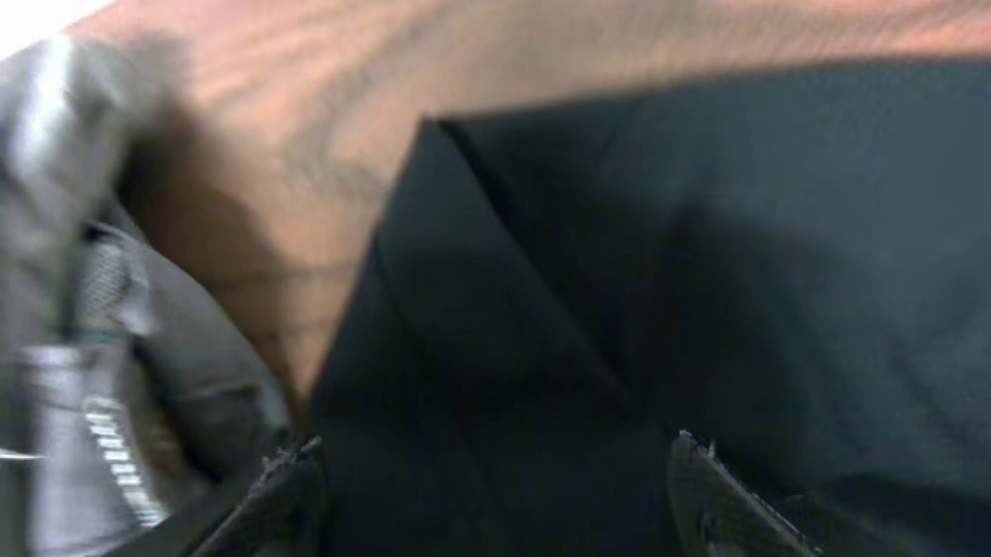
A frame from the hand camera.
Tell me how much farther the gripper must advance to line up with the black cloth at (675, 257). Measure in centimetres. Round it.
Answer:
The black cloth at (675, 257) lies ahead of the gripper tips, along the gripper axis, by 4 cm.
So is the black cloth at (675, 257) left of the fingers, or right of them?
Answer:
Compared with the jaws, the black cloth at (675, 257) is off to the right.
